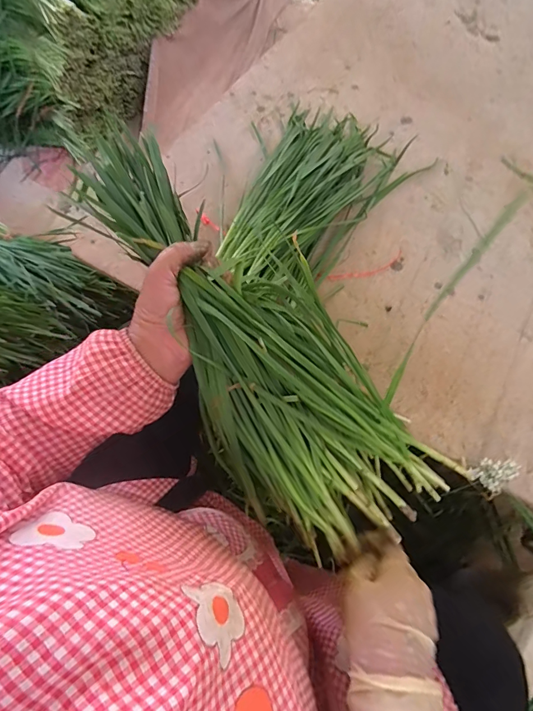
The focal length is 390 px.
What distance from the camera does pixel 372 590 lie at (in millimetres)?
296

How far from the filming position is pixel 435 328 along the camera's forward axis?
1.692 ft

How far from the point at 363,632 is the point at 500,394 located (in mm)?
327

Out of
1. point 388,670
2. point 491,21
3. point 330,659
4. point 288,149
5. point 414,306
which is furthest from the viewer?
point 491,21

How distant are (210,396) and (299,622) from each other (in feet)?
0.696

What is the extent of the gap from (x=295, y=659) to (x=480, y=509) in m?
0.590

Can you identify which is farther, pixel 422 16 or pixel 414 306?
pixel 422 16

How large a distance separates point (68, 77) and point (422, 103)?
86.5 centimetres

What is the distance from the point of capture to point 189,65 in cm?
124.1

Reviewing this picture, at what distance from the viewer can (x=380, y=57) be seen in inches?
29.79

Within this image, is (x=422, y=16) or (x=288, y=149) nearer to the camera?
(x=288, y=149)

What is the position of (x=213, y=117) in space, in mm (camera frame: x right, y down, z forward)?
(-91, -410, 671)

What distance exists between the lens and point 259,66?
0.740 meters

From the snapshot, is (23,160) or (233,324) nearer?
(233,324)

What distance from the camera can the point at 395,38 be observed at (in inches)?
31.12

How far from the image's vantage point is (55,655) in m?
0.157

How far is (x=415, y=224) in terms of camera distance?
0.589 m

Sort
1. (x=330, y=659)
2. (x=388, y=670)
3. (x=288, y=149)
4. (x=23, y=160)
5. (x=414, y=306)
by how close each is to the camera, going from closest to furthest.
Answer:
1. (x=388, y=670)
2. (x=330, y=659)
3. (x=414, y=306)
4. (x=288, y=149)
5. (x=23, y=160)

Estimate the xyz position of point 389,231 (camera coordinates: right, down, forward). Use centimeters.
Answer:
(18.3, -18.5, 58.0)

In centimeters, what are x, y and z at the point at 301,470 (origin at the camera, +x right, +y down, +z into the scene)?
(3.0, 9.9, 33.4)

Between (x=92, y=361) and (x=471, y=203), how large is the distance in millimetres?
604

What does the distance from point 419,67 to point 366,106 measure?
0.164 meters

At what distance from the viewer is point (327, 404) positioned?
0.335 m
